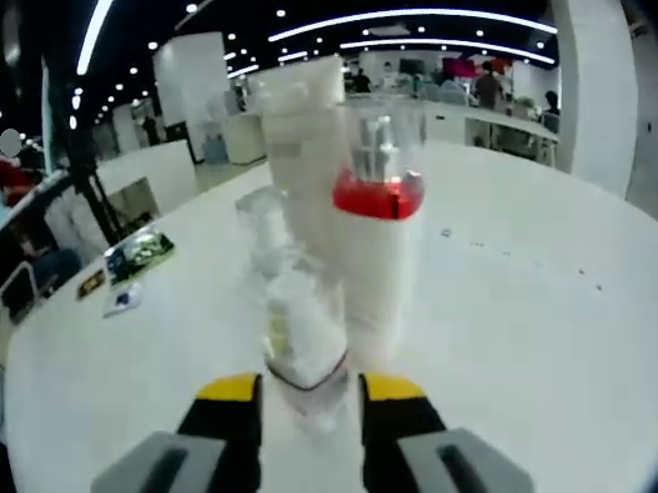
The point at (486, 157) from the point at (347, 477), distance (millimeters)? Roughly is fine. Return JSON.
=> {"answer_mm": 736}
The point at (431, 392) from the point at (441, 119), distance (millimeters)? Roughly is fine. Return JSON.
=> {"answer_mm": 2090}
The point at (250, 205) from the point at (335, 478), distance (millimeters)? Roughly is fine. Return JSON.
=> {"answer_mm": 164}
Please compare the point at (166, 257) and the point at (250, 205) and say which is nearer to the camera. Return JSON.
=> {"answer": "point at (250, 205)"}
